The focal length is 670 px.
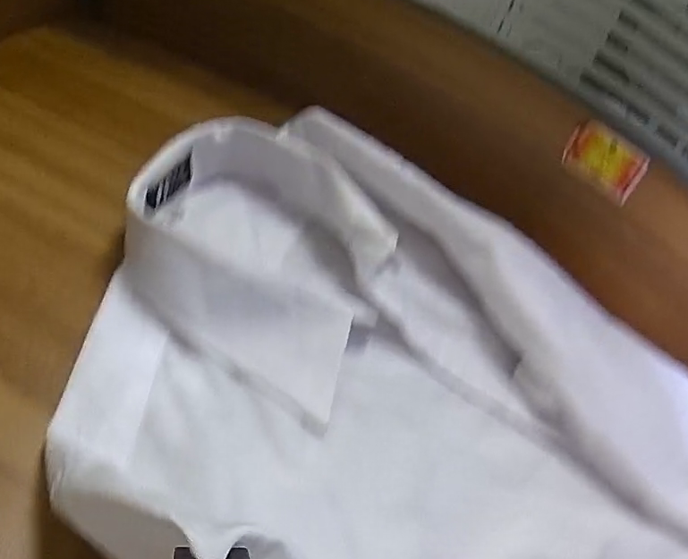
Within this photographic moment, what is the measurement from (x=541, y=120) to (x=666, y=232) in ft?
0.448

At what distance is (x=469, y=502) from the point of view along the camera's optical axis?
11.16 inches

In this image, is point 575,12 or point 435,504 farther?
point 575,12

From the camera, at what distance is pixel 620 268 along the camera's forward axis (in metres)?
0.535

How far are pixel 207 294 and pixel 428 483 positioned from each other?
0.128 m

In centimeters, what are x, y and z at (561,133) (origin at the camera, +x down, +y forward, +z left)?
(-11.8, 50.6, -17.4)

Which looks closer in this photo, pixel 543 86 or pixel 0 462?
pixel 0 462

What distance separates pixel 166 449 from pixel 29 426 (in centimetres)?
5.8

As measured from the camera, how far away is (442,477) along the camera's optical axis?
28.9 centimetres

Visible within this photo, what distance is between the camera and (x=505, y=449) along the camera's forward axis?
0.318 metres

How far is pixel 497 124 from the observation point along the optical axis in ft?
1.700

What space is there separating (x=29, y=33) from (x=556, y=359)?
44.9 cm

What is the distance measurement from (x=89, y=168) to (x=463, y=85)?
29.9 centimetres

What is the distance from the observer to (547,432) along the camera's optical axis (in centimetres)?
33.3

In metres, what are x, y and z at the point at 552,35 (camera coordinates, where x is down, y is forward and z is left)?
(-0.189, 0.476, -0.165)

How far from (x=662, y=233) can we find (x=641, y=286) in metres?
0.050

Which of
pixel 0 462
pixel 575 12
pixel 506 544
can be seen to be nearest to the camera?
pixel 0 462

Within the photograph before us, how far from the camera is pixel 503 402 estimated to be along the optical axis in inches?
13.21

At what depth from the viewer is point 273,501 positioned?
0.226m

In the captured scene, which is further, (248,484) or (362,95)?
(362,95)

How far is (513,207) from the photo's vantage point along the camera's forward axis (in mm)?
544

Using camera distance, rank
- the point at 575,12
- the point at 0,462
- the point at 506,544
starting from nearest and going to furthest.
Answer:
the point at 0,462 → the point at 506,544 → the point at 575,12

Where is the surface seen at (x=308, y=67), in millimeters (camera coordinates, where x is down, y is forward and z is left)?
(-178, 541, 25)
